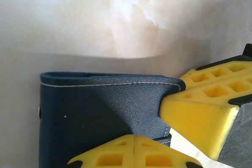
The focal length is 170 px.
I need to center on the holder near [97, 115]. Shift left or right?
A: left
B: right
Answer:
A: left
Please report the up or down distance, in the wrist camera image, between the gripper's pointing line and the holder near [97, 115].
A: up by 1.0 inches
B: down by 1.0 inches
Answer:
A: up by 1.0 inches
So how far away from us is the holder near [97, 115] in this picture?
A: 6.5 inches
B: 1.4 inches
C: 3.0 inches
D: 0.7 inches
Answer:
C: 3.0 inches
